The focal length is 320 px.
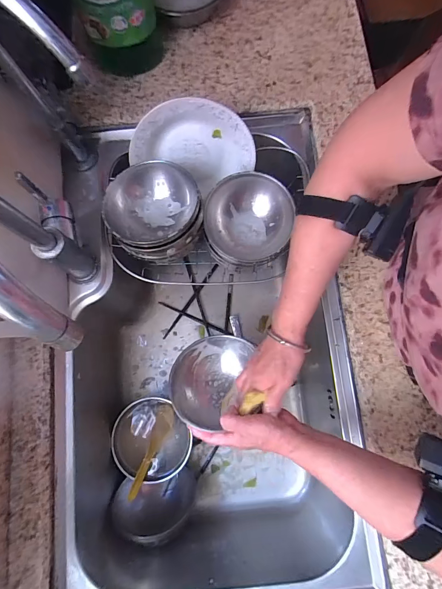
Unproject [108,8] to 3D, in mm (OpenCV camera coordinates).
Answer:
(-154, -393, 443)

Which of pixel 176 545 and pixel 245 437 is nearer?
pixel 245 437

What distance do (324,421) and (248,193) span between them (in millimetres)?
443

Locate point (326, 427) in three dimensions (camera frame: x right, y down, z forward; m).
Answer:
(0.200, 0.251, 0.595)

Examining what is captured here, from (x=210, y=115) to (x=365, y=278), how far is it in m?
0.331

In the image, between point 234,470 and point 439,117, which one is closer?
point 439,117

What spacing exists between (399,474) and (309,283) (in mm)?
212

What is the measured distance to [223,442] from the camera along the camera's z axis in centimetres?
41.6

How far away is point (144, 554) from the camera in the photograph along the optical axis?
0.482 meters

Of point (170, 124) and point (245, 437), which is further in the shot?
point (170, 124)

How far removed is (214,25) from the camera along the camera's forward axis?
0.569 metres

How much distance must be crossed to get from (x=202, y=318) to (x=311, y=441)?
0.369 meters

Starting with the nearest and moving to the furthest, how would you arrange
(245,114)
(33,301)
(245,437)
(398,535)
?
(33,301), (398,535), (245,437), (245,114)

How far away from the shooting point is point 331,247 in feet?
1.116

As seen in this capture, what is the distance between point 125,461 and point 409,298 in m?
0.542

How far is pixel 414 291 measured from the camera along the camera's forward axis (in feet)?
0.924

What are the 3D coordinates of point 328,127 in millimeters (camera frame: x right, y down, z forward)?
(174, -270, 514)

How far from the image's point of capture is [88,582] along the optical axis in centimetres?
42.0

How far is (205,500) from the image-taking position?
60.1cm

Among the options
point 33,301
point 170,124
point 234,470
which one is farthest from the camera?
point 234,470

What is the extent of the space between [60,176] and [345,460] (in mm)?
557

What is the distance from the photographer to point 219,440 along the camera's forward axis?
417 millimetres

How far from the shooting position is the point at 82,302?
497 millimetres
